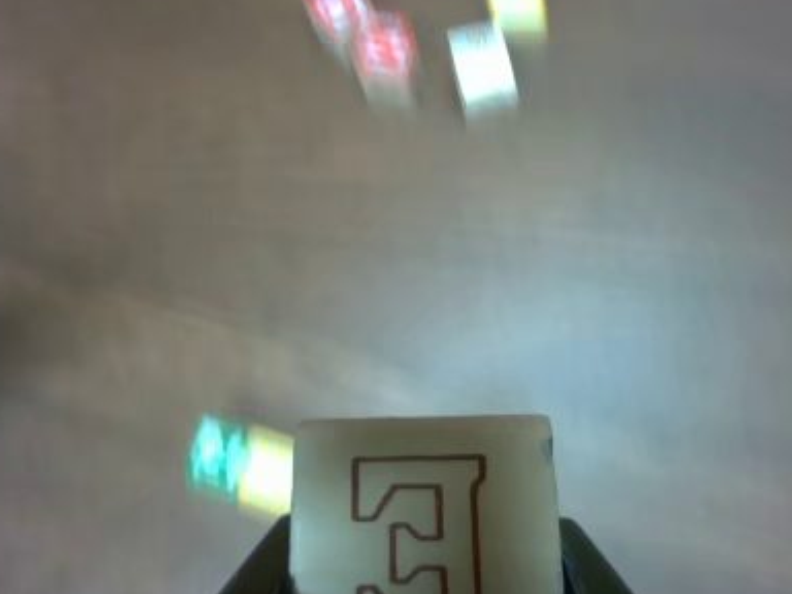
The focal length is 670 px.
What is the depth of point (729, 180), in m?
0.380
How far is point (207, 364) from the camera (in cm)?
38.7
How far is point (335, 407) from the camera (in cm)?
37.7
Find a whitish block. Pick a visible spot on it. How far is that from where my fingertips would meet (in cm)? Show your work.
Where the fingertips would meet: at (425, 558), depth ≈ 9.5 cm
Whitish block: at (425, 543), depth ≈ 7.7 cm
Ahead = object depth − fingertip depth = 7.7 − 9.5 = -1.8 cm
Right of the fingertips ≈ 0.0 cm
Down from the fingertips ≈ -0.8 cm
Distance = √(ahead² + right² + down²) = √((-1.8)² + 0.0² + (-0.8)²) = 2.0 cm
